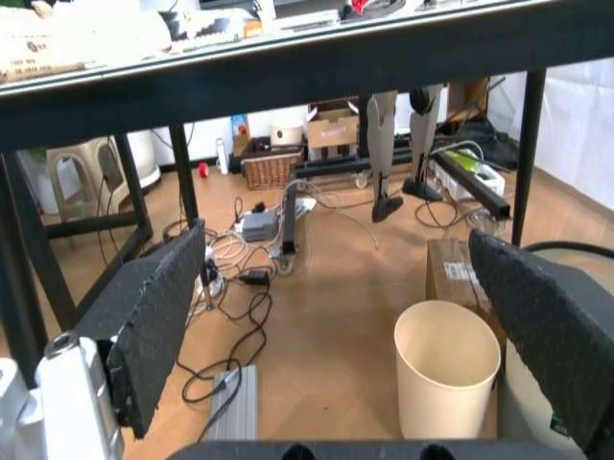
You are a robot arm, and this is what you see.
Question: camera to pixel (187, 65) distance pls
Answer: 27.3 centimetres

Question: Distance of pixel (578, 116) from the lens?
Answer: 150.1 centimetres

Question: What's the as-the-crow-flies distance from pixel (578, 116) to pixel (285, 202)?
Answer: 147.1 centimetres

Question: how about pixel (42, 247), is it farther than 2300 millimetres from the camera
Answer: no

